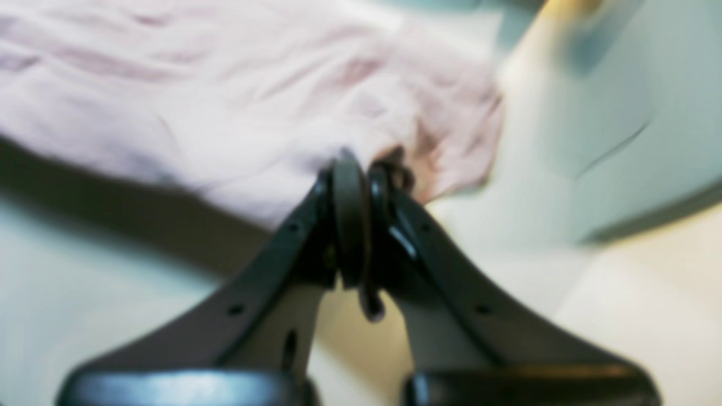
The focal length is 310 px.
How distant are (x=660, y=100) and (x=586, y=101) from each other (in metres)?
0.143

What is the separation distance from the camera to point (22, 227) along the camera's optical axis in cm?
26.0

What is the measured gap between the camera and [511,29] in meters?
0.494

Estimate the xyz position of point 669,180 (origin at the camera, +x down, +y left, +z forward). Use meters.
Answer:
(-0.019, -0.260, 0.257)

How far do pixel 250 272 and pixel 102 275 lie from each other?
285 millimetres

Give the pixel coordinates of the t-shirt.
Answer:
(226, 102)

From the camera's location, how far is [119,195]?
269 millimetres

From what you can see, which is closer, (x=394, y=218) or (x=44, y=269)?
(x=394, y=218)

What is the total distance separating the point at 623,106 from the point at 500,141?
135mm

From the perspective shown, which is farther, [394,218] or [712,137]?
[712,137]

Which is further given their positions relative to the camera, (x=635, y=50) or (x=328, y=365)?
(x=635, y=50)

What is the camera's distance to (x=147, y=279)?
261 millimetres

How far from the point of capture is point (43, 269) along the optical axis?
0.263m

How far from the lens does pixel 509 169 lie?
0.383 meters

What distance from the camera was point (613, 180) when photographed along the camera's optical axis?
0.323 metres

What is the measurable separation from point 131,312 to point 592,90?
605mm

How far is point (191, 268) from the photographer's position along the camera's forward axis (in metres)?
0.263

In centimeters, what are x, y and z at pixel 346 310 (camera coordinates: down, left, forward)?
(9.9, 1.4, 28.6)
